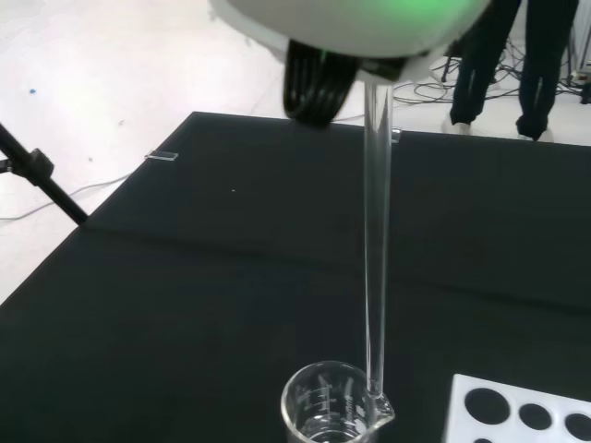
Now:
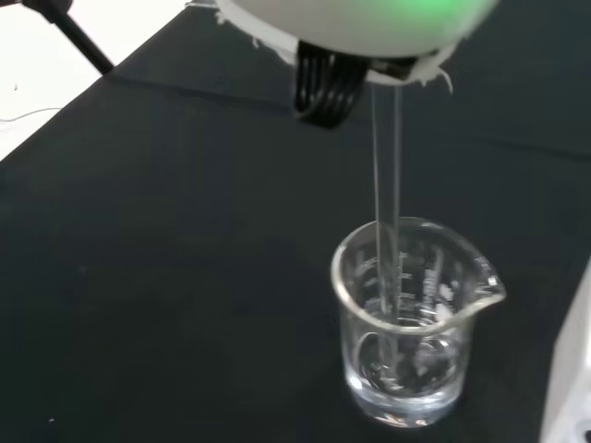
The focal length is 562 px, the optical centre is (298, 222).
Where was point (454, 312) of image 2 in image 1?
[367, 426]
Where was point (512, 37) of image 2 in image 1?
[407, 188]
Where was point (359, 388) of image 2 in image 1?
out of view
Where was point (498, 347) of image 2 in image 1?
out of view
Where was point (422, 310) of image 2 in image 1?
[346, 423]
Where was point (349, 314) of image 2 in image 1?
[294, 436]
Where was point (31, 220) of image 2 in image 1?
[29, 362]
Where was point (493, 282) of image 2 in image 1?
[387, 407]
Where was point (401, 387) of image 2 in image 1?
out of view
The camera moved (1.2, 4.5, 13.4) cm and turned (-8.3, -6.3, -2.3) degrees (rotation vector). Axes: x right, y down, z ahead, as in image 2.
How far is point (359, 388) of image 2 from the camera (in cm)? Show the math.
Same point in image 1: out of view, so can't triangulate
Depth by eye ≈ 29.1 cm
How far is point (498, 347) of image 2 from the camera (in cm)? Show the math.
Same point in image 1: out of view, so can't triangulate
Depth by eye ≈ 33.0 cm
